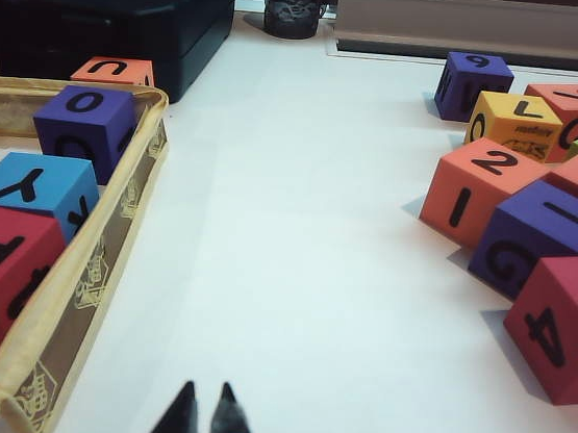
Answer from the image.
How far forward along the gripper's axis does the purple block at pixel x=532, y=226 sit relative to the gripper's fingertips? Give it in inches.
about 6.2 in

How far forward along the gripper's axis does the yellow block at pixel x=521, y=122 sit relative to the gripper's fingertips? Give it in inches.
about 11.2 in

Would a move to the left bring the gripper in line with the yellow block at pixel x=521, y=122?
no

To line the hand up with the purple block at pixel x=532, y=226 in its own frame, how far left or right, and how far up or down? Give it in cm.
right by 15.8 cm / down by 5.2 cm

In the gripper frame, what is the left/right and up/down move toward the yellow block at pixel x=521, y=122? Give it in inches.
right by 8.2 in / down by 1.4 in

